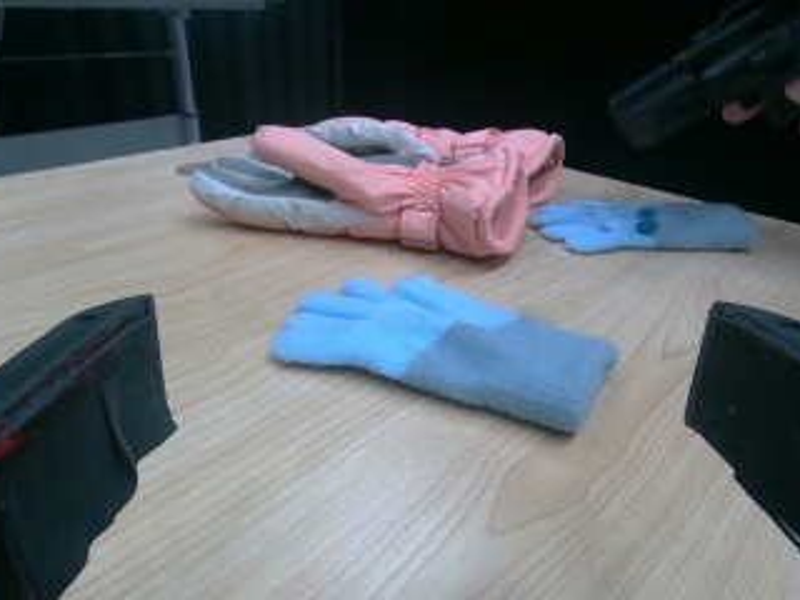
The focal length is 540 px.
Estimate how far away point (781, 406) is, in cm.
7.5
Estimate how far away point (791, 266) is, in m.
0.320
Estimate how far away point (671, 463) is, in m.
0.180
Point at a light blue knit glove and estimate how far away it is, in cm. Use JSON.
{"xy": [601, 226], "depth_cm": 34.9}
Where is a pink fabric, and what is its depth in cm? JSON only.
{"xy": [451, 206], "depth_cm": 29.8}
